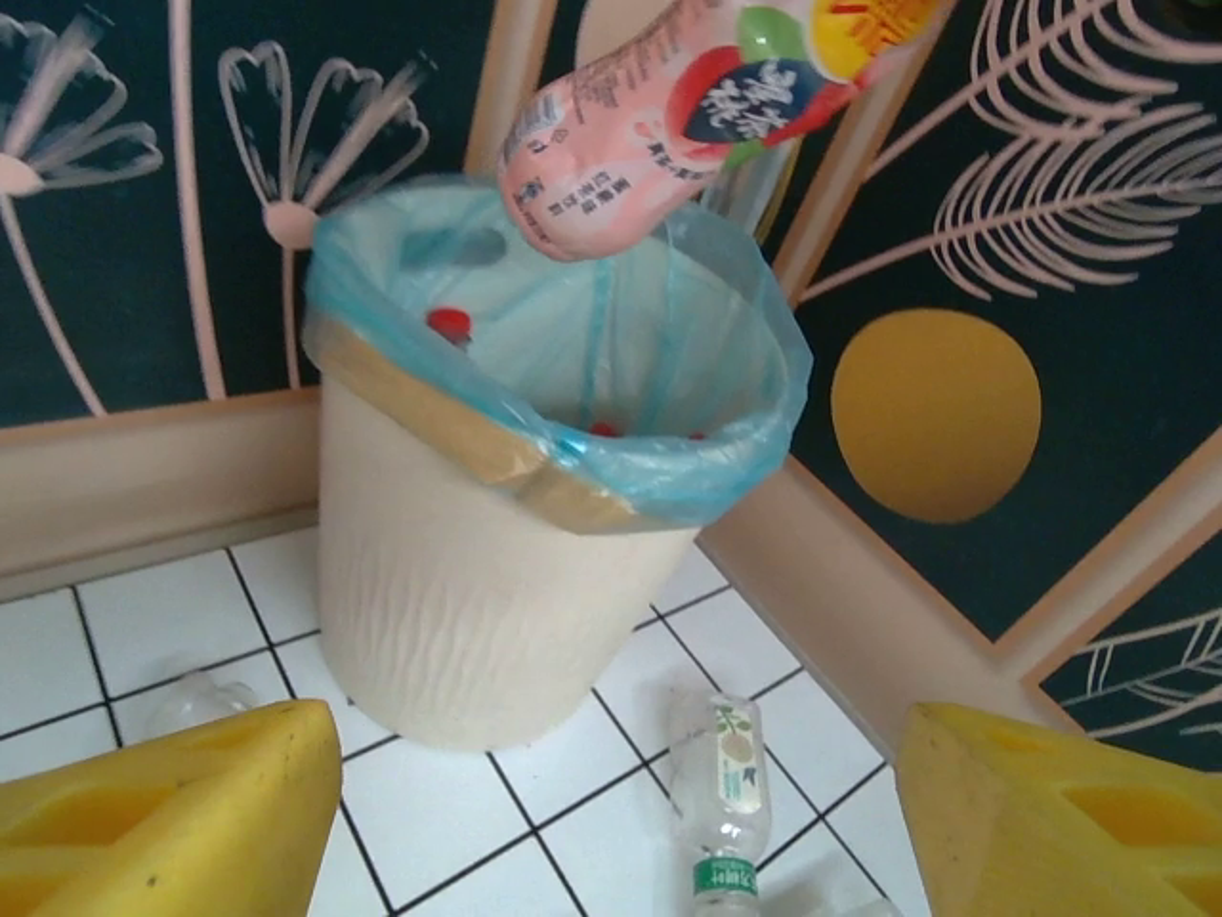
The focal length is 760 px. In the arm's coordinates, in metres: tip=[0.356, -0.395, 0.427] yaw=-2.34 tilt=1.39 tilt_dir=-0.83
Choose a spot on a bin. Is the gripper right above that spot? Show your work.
Bin: pixel (459, 593)
Spot straight below the gripper: below the picture
Gap right in the picture ≈ -0.008 m
Gap up in the picture ≈ 0.221 m
Picture right, in the arm's axes = (cos(yaw), sin(yaw)) = (cos(-2.34), sin(-2.34)) = (-0.696, -0.718)
Picture up, in the arm's axes = (-sin(yaw), cos(yaw)) = (0.718, -0.696)
Move = gap right * picture right + gap up * picture up = -0.008 * (-0.696, -0.718) + 0.221 * (0.718, -0.696) = (0.164, -0.148) m
New position = tip + move = (0.356, -0.395) + (0.164, -0.148) = (0.520, -0.543) m
Length of the move = sqrt(0.164^2 + (-0.148)^2) = 0.221 m
Lined up (within 0.02 m)? 0.221 >= 0.02, so no
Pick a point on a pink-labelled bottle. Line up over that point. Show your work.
Pink-labelled bottle: pixel (669, 104)
Spot straight below the gripper: below the picture
Gap right in the picture ≈ 0.010 m
Gap up in the picture ≈ 0.230 m
Picture right, in the arm's axes = (cos(yaw), sin(yaw)) = (cos(-2.34), sin(-2.34)) = (-0.696, -0.718)
Picture up, in the arm's axes = (-sin(yaw), cos(yaw)) = (0.718, -0.696)
Move = gap right * picture right + gap up * picture up = 0.010 * (-0.696, -0.718) + 0.230 * (0.718, -0.696) = (0.158, -0.167) m
New position = tip + move = (0.356, -0.395) + (0.158, -0.167) = (0.514, -0.562) m
Length of the move = sqrt(0.158^2 + (-0.167)^2) = 0.230 m
Already lined up (within 0.02 m)? 0.230 >= 0.02, so no
